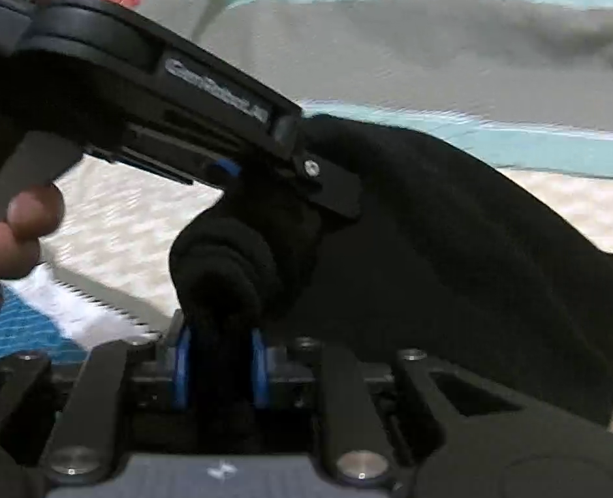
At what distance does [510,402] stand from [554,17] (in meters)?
0.670

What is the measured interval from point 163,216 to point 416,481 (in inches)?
18.90

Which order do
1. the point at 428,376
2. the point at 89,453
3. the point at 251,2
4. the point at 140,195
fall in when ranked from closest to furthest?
the point at 89,453, the point at 428,376, the point at 140,195, the point at 251,2

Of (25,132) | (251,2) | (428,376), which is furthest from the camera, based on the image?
(251,2)

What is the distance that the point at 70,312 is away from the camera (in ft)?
1.324

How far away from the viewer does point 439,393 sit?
0.080 m

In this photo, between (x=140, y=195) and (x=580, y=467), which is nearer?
(x=580, y=467)

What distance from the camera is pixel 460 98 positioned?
0.593 m

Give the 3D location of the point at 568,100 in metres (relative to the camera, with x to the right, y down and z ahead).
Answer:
(0.340, -0.176, 0.534)

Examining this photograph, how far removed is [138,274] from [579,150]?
0.478 m

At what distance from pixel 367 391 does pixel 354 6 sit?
2.546 feet

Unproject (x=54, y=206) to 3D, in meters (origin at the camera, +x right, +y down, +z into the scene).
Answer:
(-0.091, -0.014, 0.159)

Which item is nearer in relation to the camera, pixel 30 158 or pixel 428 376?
pixel 428 376

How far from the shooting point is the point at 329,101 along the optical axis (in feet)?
2.157

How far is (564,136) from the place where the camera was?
1.623ft

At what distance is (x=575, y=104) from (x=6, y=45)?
23.93 inches

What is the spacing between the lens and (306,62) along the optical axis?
2.357 ft

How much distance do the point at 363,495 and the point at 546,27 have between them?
693 mm

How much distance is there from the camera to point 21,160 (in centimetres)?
14.8

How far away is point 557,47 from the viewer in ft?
1.849

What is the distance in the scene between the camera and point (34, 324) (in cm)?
40.0

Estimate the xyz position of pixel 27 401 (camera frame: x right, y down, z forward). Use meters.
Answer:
(-0.045, 0.026, 0.068)
